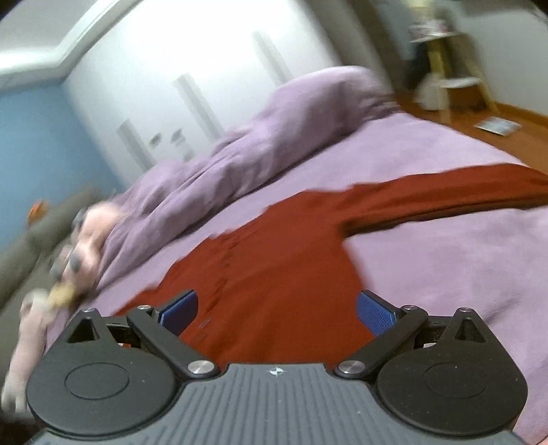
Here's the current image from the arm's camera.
Operator: Compute the norm of the vector from the spot at pixel (397,297) to the spot at pixel (255,199). Answer in centimetres. Format: JSON
Robot: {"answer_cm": 59.7}
Operator: Which has the lower depth value, the spot at pixel (140,119) or the spot at pixel (361,92)? Format: JSON
Robot: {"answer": "spot at pixel (361,92)"}
Operator: The spot at pixel (475,256) or the spot at pixel (129,83): which one is farther away from the camera? Format: JSON
Robot: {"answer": "spot at pixel (129,83)"}
Operator: what depth is the spot at pixel (397,297) at
Answer in centimetres. Format: JSON
Robot: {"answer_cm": 25.7}
Operator: hey which is further back, the spot at pixel (271,35) or the spot at pixel (255,199)
Format: JSON
Robot: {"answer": "spot at pixel (271,35)"}
